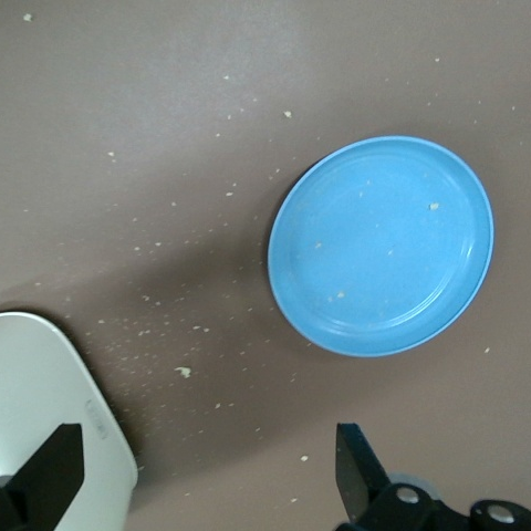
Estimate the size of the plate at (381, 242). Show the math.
Actual span ≈ 19.8 cm
Edges: (269, 246), (491, 246)
Apparent span = 491 - 269 = 222 px
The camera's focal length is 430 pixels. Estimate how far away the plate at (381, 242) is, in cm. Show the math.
Depth = focal length × actual span / apparent span = 430 × 19.8 / 222 = 38.4 cm
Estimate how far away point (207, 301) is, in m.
0.40
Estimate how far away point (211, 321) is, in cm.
40.4
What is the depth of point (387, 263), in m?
0.39
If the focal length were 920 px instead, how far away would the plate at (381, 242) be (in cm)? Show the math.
Depth = focal length × actual span / apparent span = 920 × 19.8 / 222 = 82.1 cm
